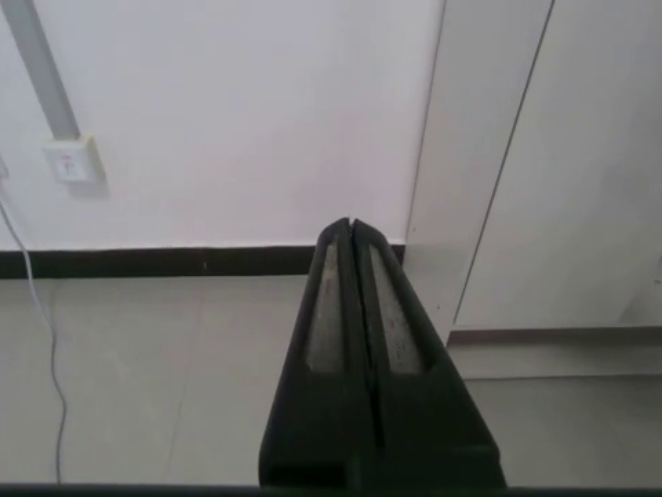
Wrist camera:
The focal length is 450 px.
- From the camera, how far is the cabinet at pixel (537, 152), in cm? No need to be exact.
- ~43 cm
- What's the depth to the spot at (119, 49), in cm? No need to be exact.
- ~58 cm
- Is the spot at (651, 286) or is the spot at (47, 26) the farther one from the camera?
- The spot at (651, 286)
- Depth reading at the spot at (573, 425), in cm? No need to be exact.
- ~66 cm
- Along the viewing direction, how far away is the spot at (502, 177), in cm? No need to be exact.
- ~44 cm
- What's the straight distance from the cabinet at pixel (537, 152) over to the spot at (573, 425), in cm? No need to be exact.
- ~44 cm
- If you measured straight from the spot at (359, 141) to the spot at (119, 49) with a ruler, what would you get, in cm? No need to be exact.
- ~35 cm
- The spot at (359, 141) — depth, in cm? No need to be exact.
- ~68 cm
